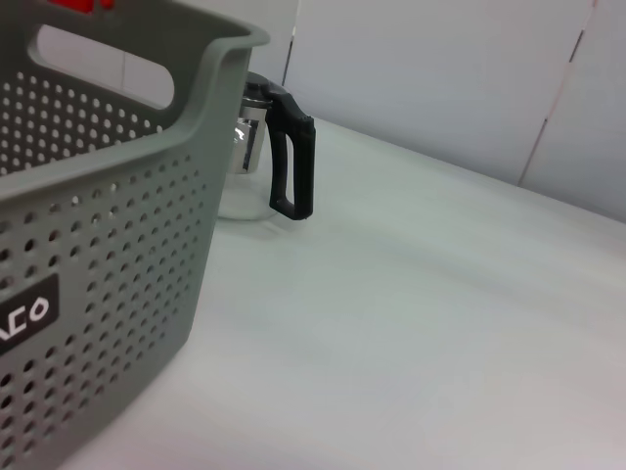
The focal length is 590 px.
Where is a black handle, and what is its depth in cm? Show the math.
Pixel: (286, 119)
Edges: (289, 94), (295, 219)
Size in the image = √((295 − 289)² + (219 − 94)²) = 125 px
Real size ≈ 10.8 cm
Depth = focal length × real size / size in the image = 590 × 10.8 / 125 = 51.0 cm
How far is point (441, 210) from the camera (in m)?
0.687
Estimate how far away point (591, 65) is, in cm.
78.8
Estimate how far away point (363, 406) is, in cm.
36.3
